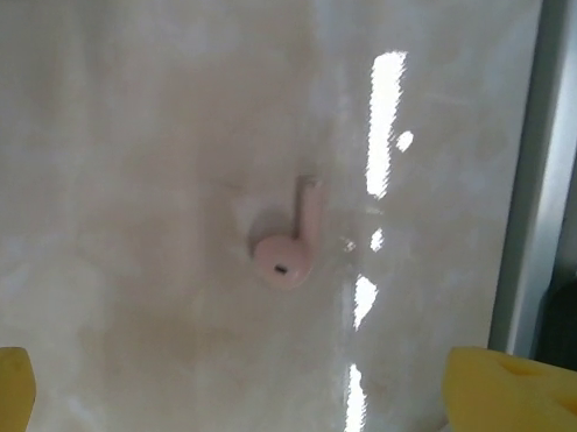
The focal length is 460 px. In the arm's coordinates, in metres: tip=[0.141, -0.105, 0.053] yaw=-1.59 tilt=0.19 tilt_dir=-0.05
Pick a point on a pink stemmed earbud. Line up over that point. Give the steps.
Pink stemmed earbud: pixel (286, 250)
Going straight down, the gripper lands at: (236, 272)
Gap right in the image: about 0.014 m
Gap up in the image: about 0.010 m
Image right, in the arm's axes = (cos(yaw), sin(yaw)) = (cos(-1.59), sin(-1.59)) = (-0.019, -1.000)
Image up, in the arm's axes = (-sin(yaw), cos(yaw)) = (1.000, -0.019)
Move = gap right * image right + gap up * image up = 0.014 * (-0.019, -1.000) + 0.010 * (1.000, -0.019) = (0.010, -0.014) m
Goal = tip + move = (0.141, -0.105) + (0.010, -0.014) = (0.151, -0.119) m
Distance to move = sqrt(0.010^2 + (-0.014)^2) = 0.017 m
Lined up already (within 0.02 m)? 0.017 < 0.02, so yes
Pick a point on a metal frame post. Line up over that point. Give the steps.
Metal frame post: pixel (539, 121)
Going straight down, the gripper lands at: (236, 272)
Gap right in the image: about 0.087 m
Gap up in the image: about 0.046 m
Image right, in the arm's axes = (cos(yaw), sin(yaw)) = (cos(-1.59), sin(-1.59)) = (-0.019, -1.000)
Image up, in the arm's axes = (-sin(yaw), cos(yaw)) = (1.000, -0.019)
Move = gap right * image right + gap up * image up = 0.087 * (-0.019, -1.000) + 0.046 * (1.000, -0.019) = (0.044, -0.088) m
Goal = tip + move = (0.141, -0.105) + (0.044, -0.088) = (0.185, -0.193) m
Distance to move = sqrt(0.044^2 + (-0.088)^2) = 0.098 m
Lined up already (within 0.02 m)? 0.098 >= 0.02, so no
